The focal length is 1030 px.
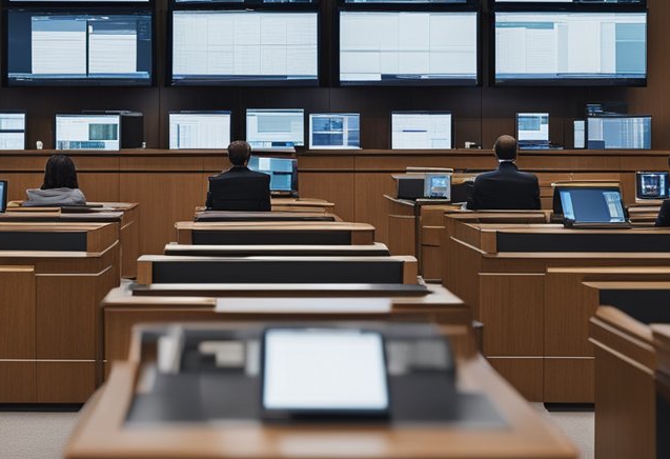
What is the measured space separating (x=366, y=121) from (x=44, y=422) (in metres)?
6.69

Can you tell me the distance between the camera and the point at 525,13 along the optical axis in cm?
1021

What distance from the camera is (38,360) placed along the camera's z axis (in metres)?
4.61

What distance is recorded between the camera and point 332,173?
9.56 meters

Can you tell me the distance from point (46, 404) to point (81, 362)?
260 mm

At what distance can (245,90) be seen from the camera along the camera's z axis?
10.6m

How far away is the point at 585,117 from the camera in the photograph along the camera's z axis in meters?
10.4

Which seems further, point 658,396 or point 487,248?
point 487,248

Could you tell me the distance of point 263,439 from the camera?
5.91 feet

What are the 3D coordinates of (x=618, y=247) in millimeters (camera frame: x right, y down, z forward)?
(1329, 82, 4945)

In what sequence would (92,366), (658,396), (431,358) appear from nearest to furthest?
(431,358), (658,396), (92,366)

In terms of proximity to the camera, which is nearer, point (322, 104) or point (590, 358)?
point (590, 358)

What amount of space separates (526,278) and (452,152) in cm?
486

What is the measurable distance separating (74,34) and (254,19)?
5.86ft

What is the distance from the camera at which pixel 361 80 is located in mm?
10217

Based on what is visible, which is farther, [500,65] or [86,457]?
[500,65]

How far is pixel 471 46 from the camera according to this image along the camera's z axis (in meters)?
10.2

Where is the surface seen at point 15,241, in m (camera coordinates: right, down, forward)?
(-1.49, 0.06, 4.75)

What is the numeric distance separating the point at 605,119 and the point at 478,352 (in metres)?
8.35

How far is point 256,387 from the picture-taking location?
196cm

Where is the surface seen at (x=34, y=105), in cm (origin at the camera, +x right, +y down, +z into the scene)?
(-310, -127, 1046)

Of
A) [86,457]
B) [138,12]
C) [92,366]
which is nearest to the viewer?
[86,457]

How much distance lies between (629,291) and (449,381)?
176cm
